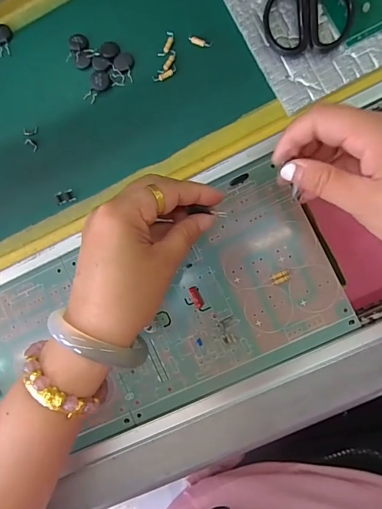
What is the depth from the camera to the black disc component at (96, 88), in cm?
29.7
